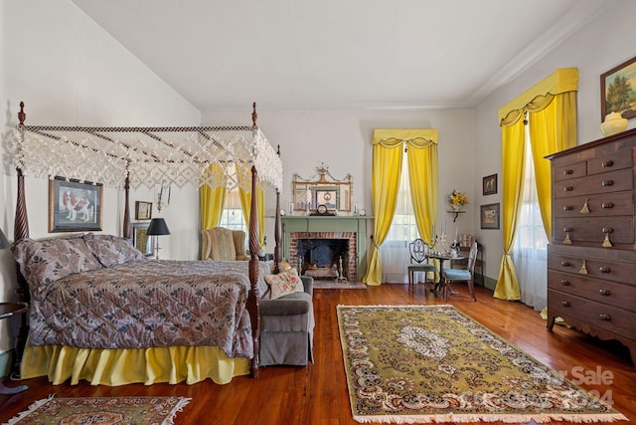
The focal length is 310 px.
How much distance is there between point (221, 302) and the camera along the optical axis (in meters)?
2.54

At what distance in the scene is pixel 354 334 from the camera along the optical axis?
11.5ft

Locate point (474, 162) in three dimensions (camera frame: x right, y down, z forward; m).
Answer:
(3.22, -1.02, 6.43)

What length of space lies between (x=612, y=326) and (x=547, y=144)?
2.48m

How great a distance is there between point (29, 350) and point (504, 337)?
14.9 ft

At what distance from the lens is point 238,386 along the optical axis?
8.19 ft

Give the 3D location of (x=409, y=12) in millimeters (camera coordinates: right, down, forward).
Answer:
(1024, -2225, 3475)

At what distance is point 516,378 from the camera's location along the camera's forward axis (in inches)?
101

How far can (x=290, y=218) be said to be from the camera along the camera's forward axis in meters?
6.28

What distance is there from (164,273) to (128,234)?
1.51 metres

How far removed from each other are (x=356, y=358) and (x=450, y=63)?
428 cm

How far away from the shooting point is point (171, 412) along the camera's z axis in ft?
7.03

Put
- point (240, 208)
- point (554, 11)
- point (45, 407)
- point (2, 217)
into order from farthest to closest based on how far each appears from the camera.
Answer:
1. point (240, 208)
2. point (554, 11)
3. point (2, 217)
4. point (45, 407)

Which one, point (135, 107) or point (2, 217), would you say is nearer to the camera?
point (2, 217)

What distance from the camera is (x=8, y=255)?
8.71 feet

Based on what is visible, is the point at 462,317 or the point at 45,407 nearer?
the point at 45,407

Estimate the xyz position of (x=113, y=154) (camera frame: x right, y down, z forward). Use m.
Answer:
(-2.41, -0.68, 3.67)

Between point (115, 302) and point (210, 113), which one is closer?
point (115, 302)

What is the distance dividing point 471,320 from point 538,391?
5.34ft

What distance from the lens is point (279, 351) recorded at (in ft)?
9.14

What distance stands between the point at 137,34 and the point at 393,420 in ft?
16.0

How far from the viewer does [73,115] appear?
11.1 feet

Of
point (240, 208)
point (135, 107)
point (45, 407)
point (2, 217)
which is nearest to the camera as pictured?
point (45, 407)
